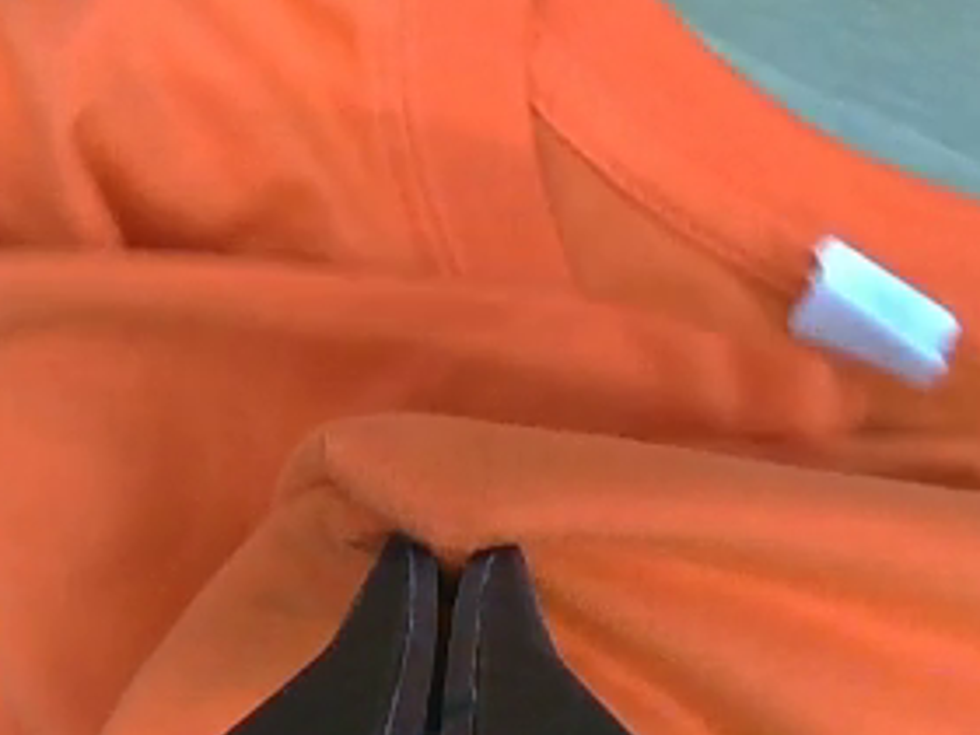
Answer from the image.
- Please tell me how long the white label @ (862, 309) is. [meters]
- ~0.028 meters
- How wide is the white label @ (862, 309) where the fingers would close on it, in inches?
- ~0.6 inches
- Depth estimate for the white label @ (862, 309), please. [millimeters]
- ~234 millimeters
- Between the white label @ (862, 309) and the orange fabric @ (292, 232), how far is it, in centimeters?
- ~9.7 centimeters
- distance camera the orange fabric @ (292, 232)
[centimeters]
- ~22.1 centimeters
